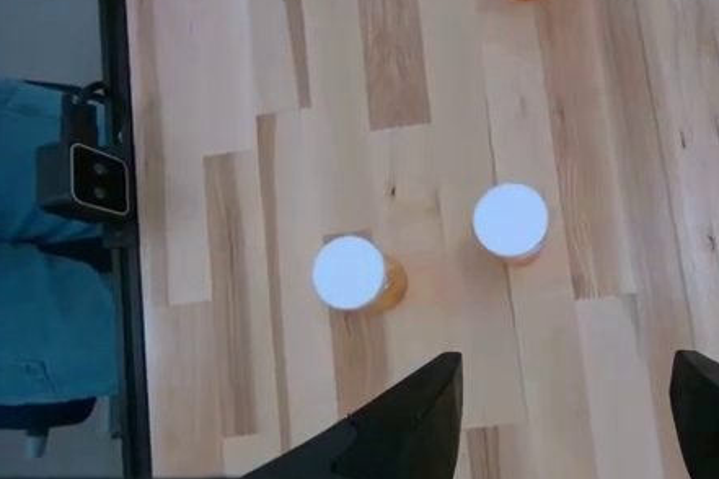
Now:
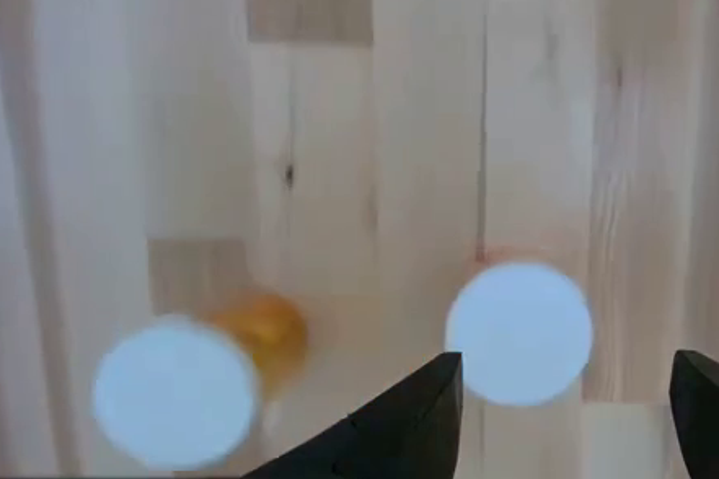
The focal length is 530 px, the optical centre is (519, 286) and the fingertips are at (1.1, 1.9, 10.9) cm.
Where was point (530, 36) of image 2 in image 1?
[511, 99]
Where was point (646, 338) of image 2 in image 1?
[607, 253]
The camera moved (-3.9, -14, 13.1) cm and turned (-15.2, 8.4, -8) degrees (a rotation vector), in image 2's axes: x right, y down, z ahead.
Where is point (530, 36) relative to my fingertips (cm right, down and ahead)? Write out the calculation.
Match in image 1: (511, 99)
Lens distortion: small
With the camera's turn undone = (511, 99) rotated by (15.2, -8.4, 8) degrees = (467, -88)
Shift in y = -88 − 36 = -124 px
Pixels from centre = -88 − 286 = -374 px
Depth = (focal length × move down − pixels from centre × move ahead) ÷ shift = (530 × (-14) − (-374) × 13.1) ÷ (-124) = (-7420 − (-4899.4)) ÷ (-124) = -2520.6 ÷ (-124) = 20.3 cm
Right of the camera = (x − centre x) × depth ÷ focal length = (530 − 519) × 20.3 ÷ 530 = 0.4 cm
Down from the camera = (y − centre y) × depth ÷ focal length = (36 − 286) × 20.3 ÷ 530 = -9.6 cm
From the fingertips = (right, down, depth) − fingertips = (0.4, -9.6, 20.3) − (1.1, 1.9, 10.9) = (-0.7, -11.5, 9.4) cm
Would closing now pinch that exact spot? no
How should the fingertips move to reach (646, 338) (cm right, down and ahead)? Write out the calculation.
Match in image 1: (607, 253)
Lens distortion: small
With the camera's turn undone = (607, 253) rotated by (15.2, -8.4, 8) degrees = (545, 116)
Shift in y = 116 − 338 = -222 px
Pixels from centre = 116 − 286 = -170 px
Depth = (focal length × move down − pixels from centre × move ahead) ÷ shift = (530 × (-14) − (-170) × 13.1) ÷ (-222) = (-7420 − (-2227)) ÷ (-222) = -5193 ÷ (-222) = 23.4 cm
Right of the camera = (x − centre x) × depth ÷ focal length = (646 − 519) × 23.4 ÷ 530 = 5.6 cm
Down from the camera = (y − centre y) × depth ÷ focal length = (338 − 286) × 23.4 ÷ 530 = 2.3 cm
From the fingertips = (right, down, depth) − fingertips = (5.6, 2.3, 23.4) − (1.1, 1.9, 10.9) = (4.5, 0.4, 12.5) cm
Would closing now pinch that exact spot? no
